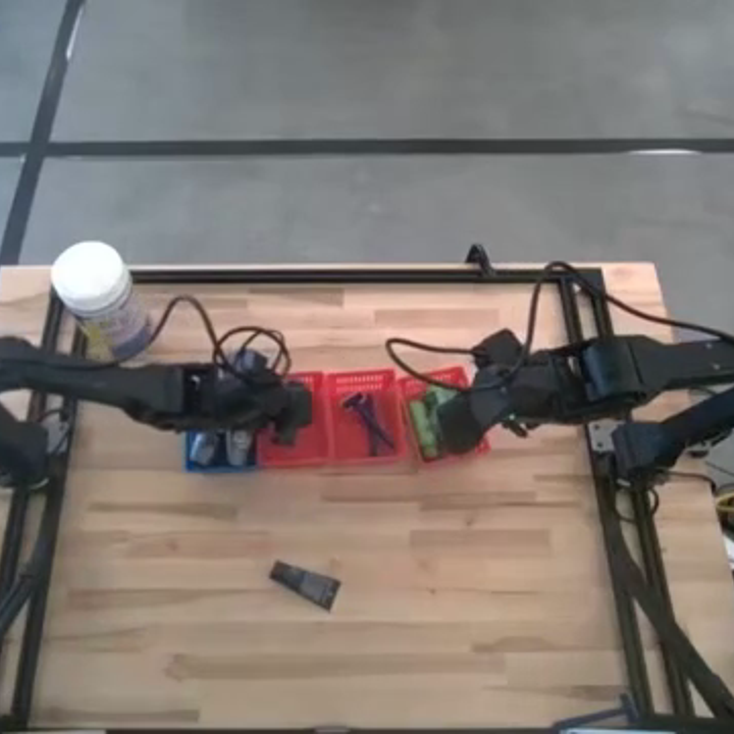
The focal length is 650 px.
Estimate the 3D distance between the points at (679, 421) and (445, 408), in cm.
33.6
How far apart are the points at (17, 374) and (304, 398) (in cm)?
35.8
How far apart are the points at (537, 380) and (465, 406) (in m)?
0.121
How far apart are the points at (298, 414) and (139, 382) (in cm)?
21.9
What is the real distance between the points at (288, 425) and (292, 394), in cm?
4.4
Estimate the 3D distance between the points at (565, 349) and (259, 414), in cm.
41.2
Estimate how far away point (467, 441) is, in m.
0.763
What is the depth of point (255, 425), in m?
0.908
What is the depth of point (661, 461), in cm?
88.1
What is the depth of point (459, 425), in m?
0.759
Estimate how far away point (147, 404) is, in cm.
75.8
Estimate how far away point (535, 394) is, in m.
0.661
